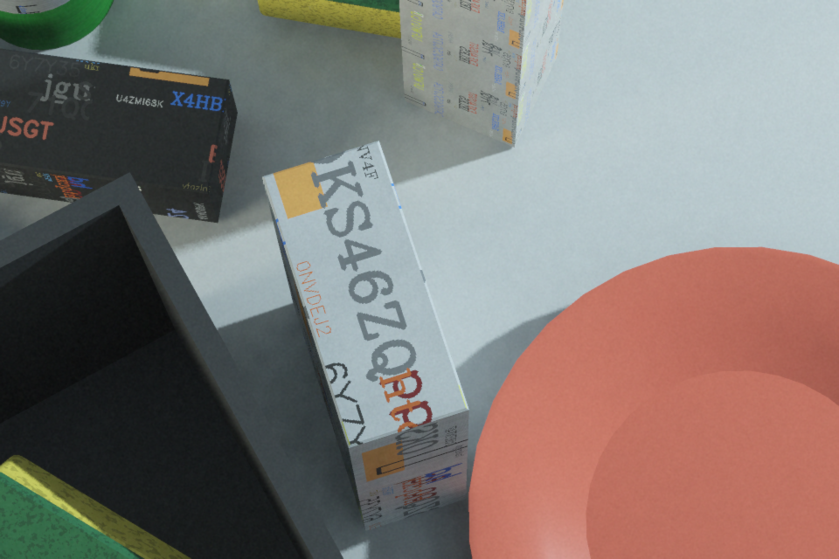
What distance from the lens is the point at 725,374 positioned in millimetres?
944

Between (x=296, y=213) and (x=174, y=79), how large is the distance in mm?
164

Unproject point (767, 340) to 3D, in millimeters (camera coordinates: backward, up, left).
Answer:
(-942, -23, -135)

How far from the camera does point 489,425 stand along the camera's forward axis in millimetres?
921

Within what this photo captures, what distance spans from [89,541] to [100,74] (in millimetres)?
230

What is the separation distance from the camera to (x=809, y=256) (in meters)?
0.937

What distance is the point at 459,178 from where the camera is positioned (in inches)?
38.19

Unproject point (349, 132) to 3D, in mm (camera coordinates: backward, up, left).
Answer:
(-976, 59, 28)

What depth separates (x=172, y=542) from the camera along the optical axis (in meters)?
0.930

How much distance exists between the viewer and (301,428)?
37.18 inches

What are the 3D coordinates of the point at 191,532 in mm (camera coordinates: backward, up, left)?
(-931, -97, 87)

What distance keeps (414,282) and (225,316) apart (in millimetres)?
184

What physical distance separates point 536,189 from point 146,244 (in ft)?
0.744

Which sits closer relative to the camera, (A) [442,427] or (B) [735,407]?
(A) [442,427]

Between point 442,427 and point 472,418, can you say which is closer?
point 442,427

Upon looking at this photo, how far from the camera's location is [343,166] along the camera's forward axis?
0.799 m

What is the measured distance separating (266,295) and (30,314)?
0.137 m

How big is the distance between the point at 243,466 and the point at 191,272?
0.268ft

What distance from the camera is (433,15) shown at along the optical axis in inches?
34.34

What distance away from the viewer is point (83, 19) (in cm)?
97.3
